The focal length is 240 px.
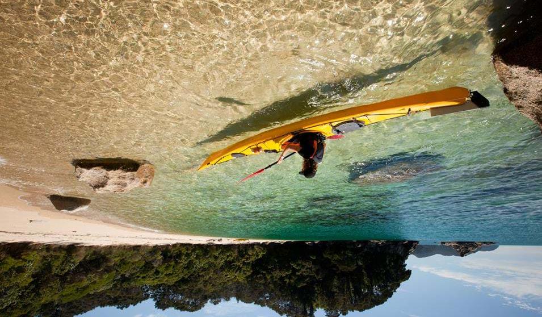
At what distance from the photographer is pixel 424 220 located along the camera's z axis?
916 cm

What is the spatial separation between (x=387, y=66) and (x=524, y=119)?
275cm

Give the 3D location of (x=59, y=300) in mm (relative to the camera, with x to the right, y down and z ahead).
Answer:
(-10837, 7268, 12328)

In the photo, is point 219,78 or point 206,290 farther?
point 206,290

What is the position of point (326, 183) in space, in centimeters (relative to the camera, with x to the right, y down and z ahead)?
(139, 64, 604)

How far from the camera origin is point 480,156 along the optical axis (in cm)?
483

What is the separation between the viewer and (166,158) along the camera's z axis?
4.55 meters

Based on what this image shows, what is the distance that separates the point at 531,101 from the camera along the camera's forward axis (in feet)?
8.36

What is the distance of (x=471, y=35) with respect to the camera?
251cm

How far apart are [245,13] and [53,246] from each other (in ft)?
41.4

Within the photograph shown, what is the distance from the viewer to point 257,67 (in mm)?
2830

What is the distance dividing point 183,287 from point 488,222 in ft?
57.0

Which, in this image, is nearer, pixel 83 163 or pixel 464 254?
pixel 83 163

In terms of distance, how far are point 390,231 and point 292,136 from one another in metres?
10.7

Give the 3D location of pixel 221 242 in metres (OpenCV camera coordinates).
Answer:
(-3.20, 5.47, 15.58)

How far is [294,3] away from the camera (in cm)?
222

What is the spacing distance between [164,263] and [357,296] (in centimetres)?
1124

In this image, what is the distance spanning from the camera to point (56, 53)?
2.53 metres

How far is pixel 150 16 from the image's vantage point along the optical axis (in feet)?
7.45

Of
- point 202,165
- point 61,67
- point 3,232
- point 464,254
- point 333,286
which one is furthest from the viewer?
point 464,254

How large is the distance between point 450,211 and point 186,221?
9.04 m

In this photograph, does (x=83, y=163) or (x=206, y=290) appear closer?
(x=83, y=163)

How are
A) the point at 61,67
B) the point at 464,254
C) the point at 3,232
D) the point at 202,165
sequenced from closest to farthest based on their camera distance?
the point at 61,67 → the point at 202,165 → the point at 3,232 → the point at 464,254
